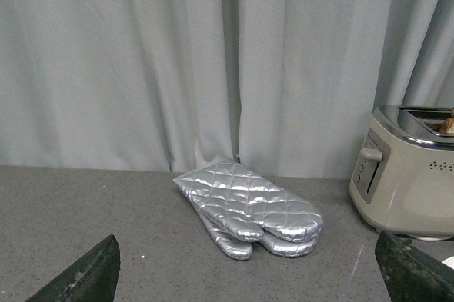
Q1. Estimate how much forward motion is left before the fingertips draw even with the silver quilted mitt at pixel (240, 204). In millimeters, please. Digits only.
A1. 368

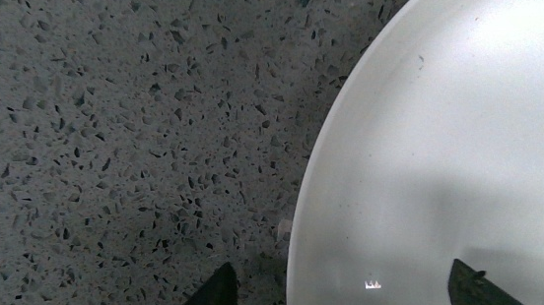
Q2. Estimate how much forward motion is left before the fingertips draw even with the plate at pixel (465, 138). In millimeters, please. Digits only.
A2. 24

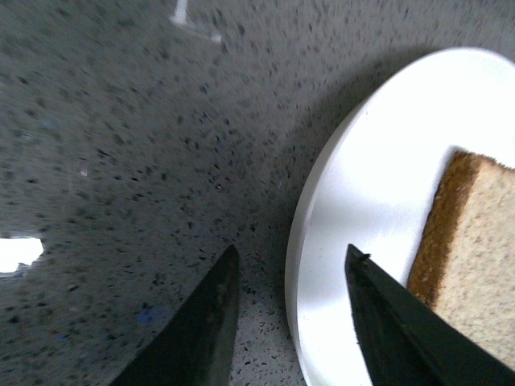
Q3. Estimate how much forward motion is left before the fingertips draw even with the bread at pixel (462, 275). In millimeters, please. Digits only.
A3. 26

